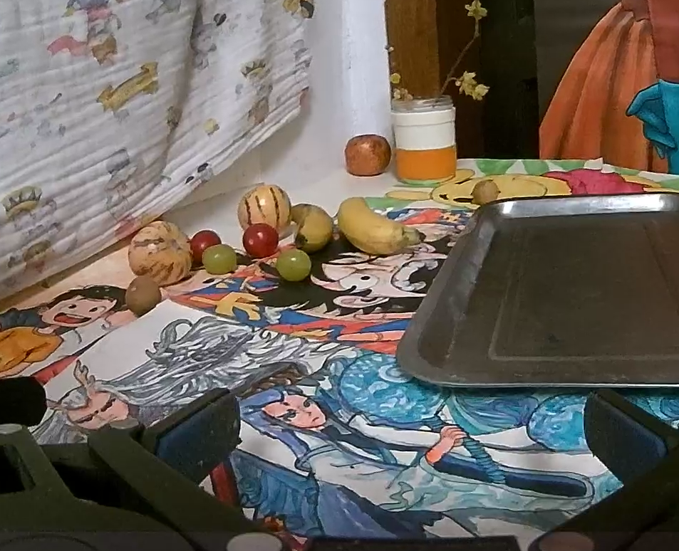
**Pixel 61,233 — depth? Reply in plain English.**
Pixel 61,233 appears at a camera distance of 40.6 cm.

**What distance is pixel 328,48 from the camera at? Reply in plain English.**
Relative to the camera, pixel 328,48 sits at a depth of 73.4 cm.

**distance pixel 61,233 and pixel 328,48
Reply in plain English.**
The real-world distance between pixel 61,233 and pixel 328,48 is approximately 49.2 cm.

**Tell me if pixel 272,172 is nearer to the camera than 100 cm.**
Yes.

